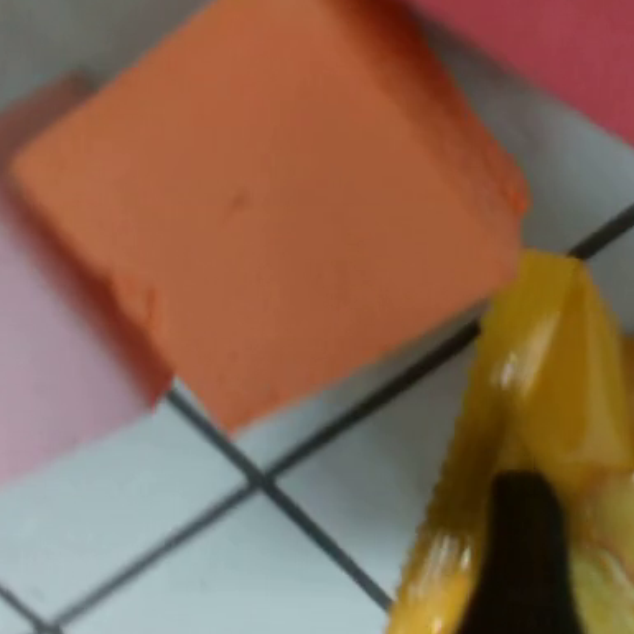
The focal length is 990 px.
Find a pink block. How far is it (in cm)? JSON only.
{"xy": [4, 366], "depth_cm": 10.8}
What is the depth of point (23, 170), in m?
0.101
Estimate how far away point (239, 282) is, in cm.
10.4
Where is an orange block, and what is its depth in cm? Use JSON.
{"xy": [287, 193], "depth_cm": 10.1}
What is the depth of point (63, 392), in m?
0.109
